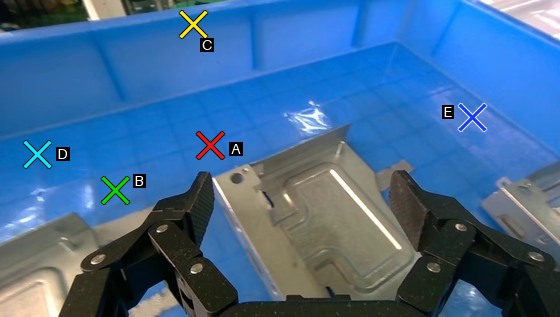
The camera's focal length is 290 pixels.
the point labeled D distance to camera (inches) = 9.3
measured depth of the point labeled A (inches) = 9.7
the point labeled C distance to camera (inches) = 9.5
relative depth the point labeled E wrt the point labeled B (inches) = 2.6
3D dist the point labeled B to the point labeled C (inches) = 5.9
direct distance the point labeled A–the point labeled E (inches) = 9.9
